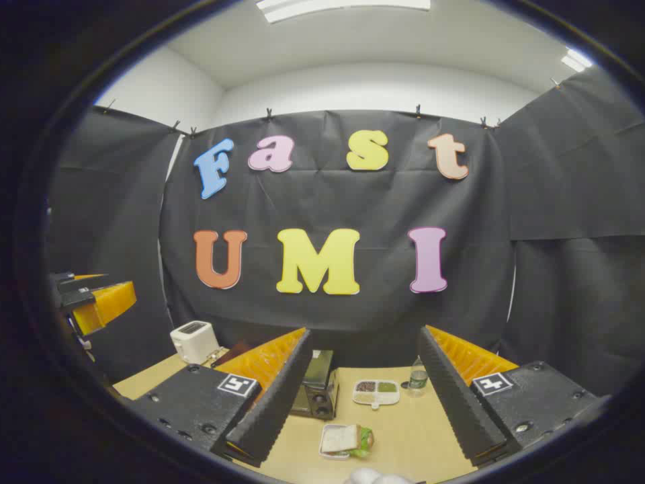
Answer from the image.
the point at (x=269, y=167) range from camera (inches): 36.7
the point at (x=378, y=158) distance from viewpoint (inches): 34.0
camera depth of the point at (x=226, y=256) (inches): 36.8
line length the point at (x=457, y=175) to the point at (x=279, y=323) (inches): 42.4
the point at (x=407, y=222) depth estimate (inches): 32.5
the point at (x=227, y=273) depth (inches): 36.5
